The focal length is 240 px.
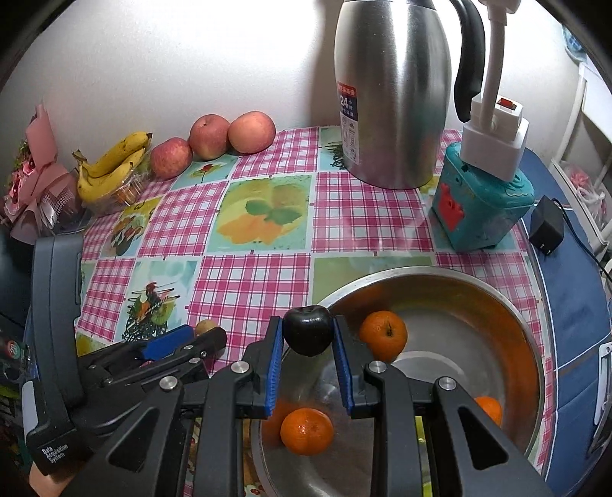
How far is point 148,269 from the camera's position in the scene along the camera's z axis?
260 mm

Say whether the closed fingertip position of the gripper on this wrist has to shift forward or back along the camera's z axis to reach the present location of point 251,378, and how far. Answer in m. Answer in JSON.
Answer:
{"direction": "back", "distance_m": 0.054}

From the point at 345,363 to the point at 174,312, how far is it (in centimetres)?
21.1

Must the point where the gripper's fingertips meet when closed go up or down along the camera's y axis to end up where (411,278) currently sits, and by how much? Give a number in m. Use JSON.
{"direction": "up", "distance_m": 0.024}

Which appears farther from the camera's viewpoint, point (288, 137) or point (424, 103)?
point (288, 137)

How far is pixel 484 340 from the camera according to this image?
15.2 cm

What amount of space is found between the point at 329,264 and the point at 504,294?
187 millimetres

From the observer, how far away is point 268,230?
0.825 feet

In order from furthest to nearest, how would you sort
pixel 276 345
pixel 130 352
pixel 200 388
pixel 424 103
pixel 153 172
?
pixel 153 172 > pixel 424 103 > pixel 130 352 > pixel 276 345 > pixel 200 388

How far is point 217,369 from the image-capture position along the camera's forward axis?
7.35 inches

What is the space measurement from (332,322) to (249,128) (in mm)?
308

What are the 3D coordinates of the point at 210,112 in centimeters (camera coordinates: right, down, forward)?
(-16.9, -26.9, 33.2)

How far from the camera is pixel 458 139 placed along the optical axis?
0.292m

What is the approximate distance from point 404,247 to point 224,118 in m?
0.349

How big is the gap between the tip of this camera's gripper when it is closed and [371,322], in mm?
57

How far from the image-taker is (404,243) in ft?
0.714

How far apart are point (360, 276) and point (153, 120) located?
471 millimetres

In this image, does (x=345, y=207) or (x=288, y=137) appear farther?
(x=288, y=137)

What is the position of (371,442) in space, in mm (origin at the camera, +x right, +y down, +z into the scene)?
(52, 140, 138)

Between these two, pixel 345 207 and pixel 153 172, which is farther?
pixel 153 172

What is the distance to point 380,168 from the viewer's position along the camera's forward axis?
241mm

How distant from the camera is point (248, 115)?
0.299 metres

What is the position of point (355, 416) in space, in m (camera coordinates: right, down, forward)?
(0.017, 0.051, 0.064)

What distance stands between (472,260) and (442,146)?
0.680 ft

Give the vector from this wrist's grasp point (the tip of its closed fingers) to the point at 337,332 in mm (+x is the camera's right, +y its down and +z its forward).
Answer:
(14, -4, -24)

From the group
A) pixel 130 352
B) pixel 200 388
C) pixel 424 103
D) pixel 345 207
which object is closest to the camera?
pixel 200 388

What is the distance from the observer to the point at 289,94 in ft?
1.013
